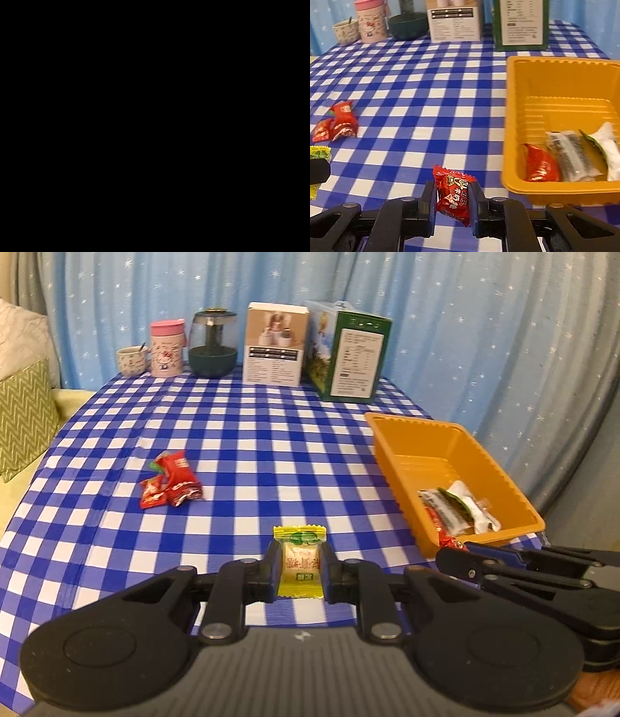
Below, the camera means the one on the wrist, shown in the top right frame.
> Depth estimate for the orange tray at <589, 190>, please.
About 8.1 inches from the camera.
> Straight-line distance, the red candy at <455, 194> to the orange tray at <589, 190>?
roughly 5.4 inches
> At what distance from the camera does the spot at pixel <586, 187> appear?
I'd say 8.3 inches.
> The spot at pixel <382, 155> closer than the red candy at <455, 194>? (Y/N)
N
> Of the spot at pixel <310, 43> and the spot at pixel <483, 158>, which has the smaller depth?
The spot at pixel <483, 158> is closer to the camera.
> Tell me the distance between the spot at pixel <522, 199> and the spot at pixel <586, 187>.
They're about 3.4 inches apart.
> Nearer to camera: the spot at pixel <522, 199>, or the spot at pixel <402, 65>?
Pretty sure it's the spot at pixel <522, 199>.
